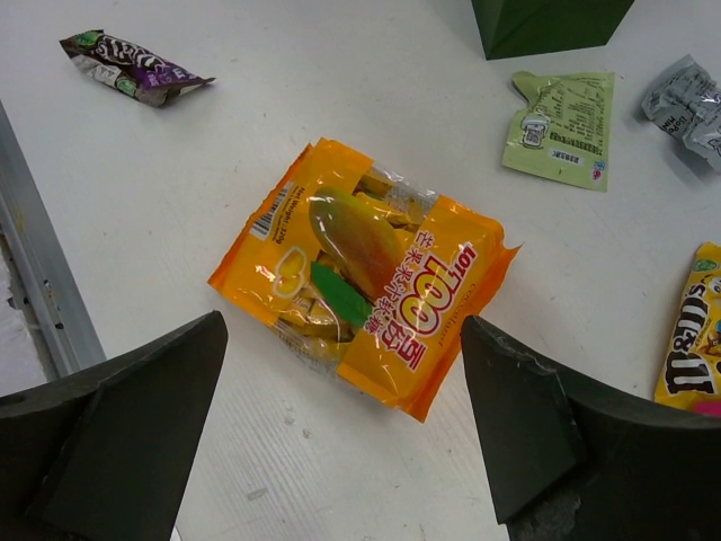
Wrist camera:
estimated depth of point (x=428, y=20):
40.4 centimetres
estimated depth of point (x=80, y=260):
35.3 centimetres
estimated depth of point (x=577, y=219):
34.6 centimetres
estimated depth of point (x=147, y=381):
9.6 centimetres
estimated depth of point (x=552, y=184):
35.5 centimetres
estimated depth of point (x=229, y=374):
32.3 centimetres
